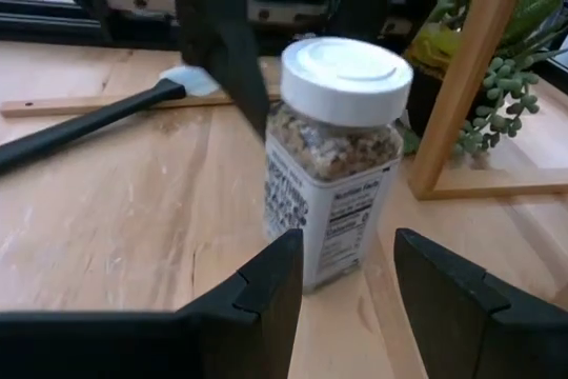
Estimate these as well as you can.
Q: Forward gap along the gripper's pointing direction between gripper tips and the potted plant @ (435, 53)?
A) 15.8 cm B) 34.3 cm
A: A) 15.8 cm
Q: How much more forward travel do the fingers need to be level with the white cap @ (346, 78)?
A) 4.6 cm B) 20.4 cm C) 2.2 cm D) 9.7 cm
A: C) 2.2 cm
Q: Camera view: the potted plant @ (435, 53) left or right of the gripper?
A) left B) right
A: B) right
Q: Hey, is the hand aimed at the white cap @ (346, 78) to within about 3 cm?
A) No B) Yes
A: A) No
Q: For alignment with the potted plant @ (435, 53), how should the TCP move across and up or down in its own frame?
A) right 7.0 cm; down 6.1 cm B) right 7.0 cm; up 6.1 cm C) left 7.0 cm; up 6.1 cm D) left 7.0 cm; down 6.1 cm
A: B) right 7.0 cm; up 6.1 cm
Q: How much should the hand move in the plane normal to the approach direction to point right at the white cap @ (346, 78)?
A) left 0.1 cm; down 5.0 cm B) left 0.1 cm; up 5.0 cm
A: B) left 0.1 cm; up 5.0 cm
